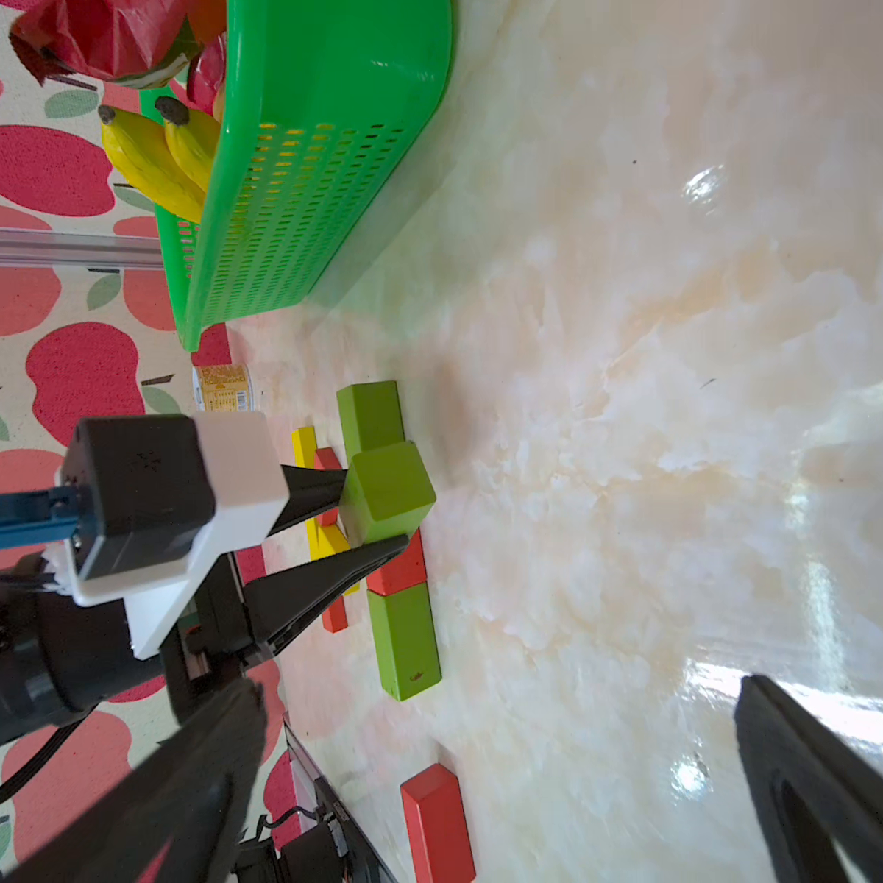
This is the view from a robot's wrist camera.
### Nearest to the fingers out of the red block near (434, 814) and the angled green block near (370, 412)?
angled green block

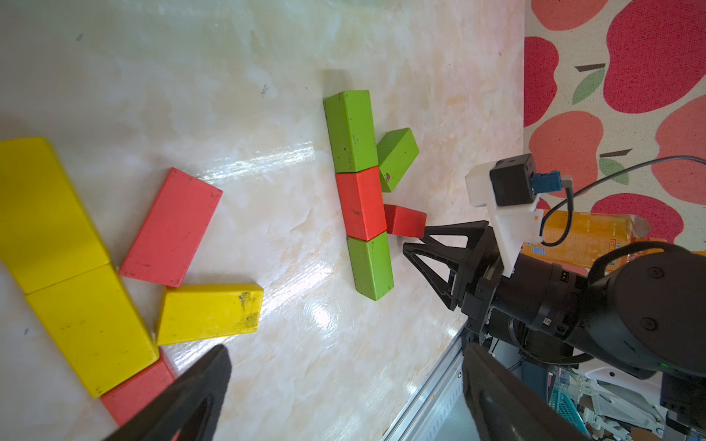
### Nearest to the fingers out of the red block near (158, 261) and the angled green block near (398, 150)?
red block

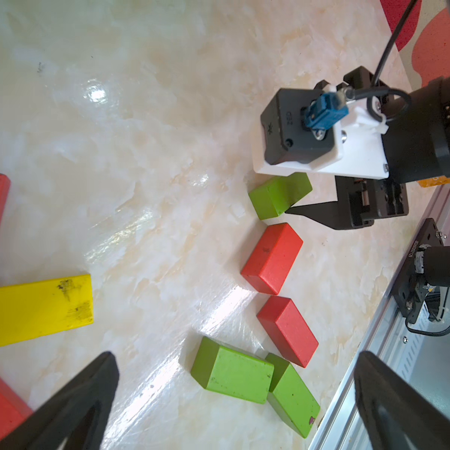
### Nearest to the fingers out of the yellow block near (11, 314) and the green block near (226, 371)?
green block

